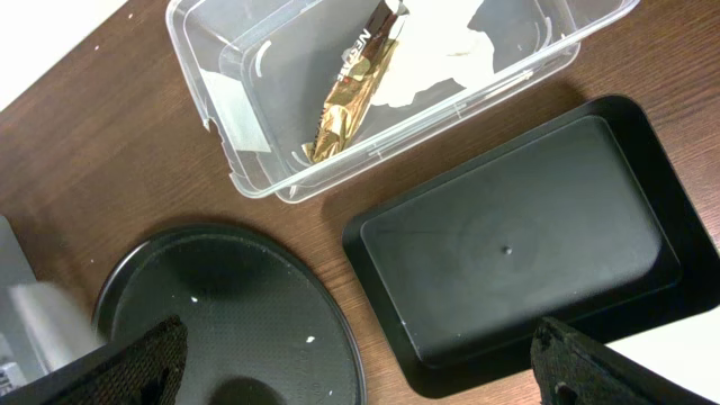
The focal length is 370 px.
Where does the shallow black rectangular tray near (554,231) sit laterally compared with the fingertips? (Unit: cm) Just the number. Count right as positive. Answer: +18.0
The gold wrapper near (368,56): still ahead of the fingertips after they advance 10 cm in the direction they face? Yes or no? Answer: Yes.
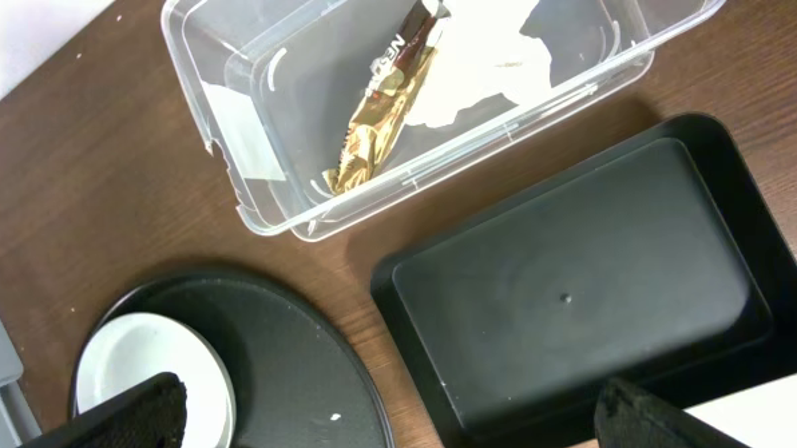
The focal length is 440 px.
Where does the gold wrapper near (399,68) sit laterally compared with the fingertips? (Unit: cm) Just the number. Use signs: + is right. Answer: +0.6
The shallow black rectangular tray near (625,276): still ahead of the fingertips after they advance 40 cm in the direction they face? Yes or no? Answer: No.
